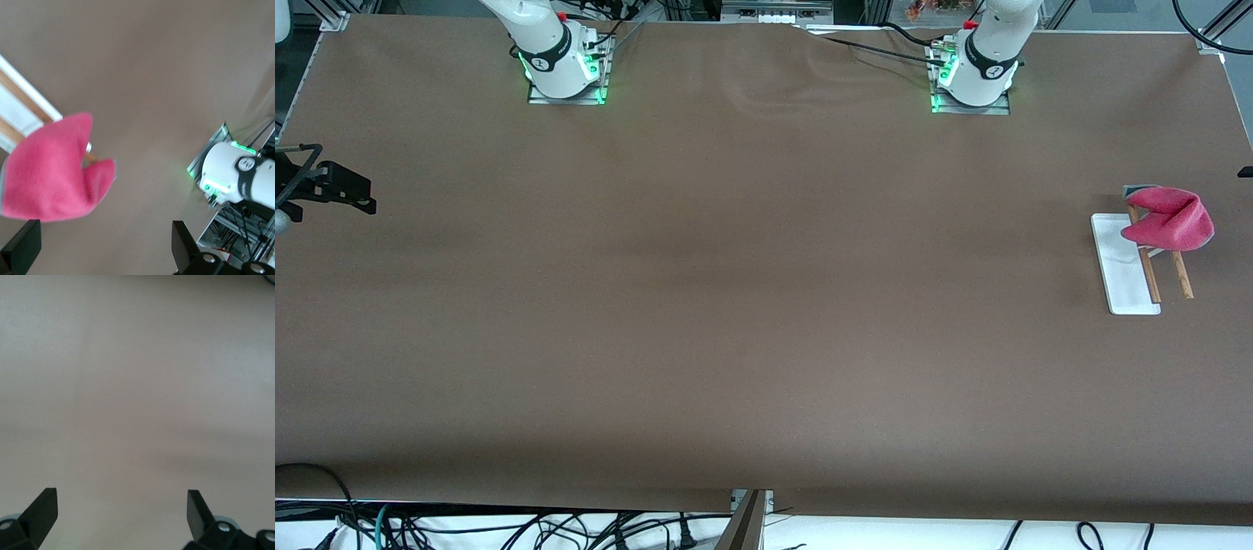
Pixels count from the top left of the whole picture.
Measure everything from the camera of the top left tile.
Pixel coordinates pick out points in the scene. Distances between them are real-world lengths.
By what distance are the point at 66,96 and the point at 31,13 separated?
0.14 metres

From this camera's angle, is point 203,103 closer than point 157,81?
No

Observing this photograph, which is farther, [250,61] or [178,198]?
[250,61]

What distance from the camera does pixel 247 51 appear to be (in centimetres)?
68.4

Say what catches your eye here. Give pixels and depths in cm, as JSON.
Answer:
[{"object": "towel", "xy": [51, 177], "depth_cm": 24.9}]

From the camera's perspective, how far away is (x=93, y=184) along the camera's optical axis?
11.21 inches

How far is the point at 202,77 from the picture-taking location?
596 mm

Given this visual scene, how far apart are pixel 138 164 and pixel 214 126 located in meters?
0.28

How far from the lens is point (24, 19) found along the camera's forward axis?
1.103 ft

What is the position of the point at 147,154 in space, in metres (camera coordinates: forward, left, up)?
(0.543, -0.024, -0.041)

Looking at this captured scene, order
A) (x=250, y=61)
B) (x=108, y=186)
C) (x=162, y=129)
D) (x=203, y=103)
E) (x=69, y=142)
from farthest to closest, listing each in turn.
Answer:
(x=250, y=61) > (x=203, y=103) > (x=162, y=129) > (x=108, y=186) > (x=69, y=142)

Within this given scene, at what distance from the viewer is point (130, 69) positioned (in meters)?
0.47

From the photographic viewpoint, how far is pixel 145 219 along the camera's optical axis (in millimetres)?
590

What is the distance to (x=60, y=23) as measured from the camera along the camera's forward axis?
0.37m

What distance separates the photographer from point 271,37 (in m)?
0.74

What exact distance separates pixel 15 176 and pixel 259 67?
776 millimetres

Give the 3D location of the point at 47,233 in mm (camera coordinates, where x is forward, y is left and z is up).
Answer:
(434, 182, -195)

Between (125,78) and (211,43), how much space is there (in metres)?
0.28
